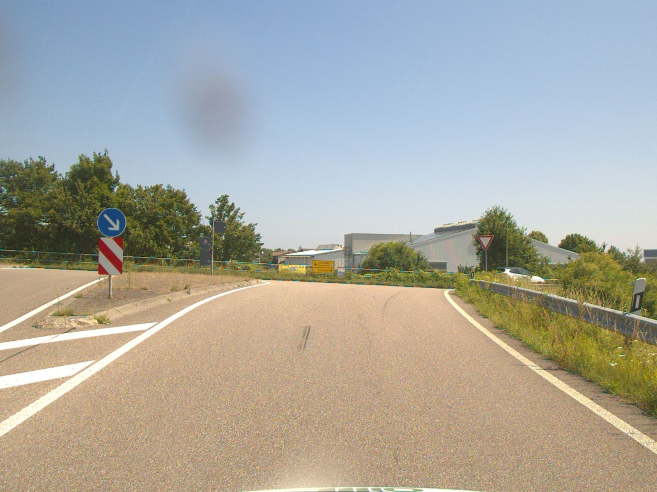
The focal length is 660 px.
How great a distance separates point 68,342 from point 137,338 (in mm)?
970

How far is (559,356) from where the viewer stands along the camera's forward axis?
943 cm

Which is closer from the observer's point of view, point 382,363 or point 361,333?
point 382,363

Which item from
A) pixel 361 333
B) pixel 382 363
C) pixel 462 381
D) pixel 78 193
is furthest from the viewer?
pixel 78 193

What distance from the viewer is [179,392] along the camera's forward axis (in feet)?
22.1

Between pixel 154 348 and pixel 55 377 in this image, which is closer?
pixel 55 377

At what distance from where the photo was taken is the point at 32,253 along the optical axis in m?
51.0

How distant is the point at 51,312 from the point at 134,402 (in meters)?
7.58

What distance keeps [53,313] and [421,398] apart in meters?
7.69

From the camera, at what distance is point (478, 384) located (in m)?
7.46

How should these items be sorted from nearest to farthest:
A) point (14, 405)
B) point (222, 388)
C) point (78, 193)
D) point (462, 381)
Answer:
point (14, 405) → point (222, 388) → point (462, 381) → point (78, 193)

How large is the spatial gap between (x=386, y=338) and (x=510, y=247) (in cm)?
4991

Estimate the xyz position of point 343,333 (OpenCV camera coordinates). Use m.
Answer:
(0.25, 1.40, 11.07)

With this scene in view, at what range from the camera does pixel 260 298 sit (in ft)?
58.1

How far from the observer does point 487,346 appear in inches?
418

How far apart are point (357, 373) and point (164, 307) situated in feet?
23.8

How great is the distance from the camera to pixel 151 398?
21.1 feet

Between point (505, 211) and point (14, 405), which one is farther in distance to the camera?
point (505, 211)

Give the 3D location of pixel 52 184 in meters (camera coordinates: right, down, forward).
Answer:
(-22.86, -4.85, 55.14)

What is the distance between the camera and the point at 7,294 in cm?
1623

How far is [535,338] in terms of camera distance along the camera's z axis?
10799mm

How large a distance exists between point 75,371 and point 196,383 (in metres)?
1.56

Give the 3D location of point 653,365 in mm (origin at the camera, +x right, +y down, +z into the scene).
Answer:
(3566, 1256, 7246)
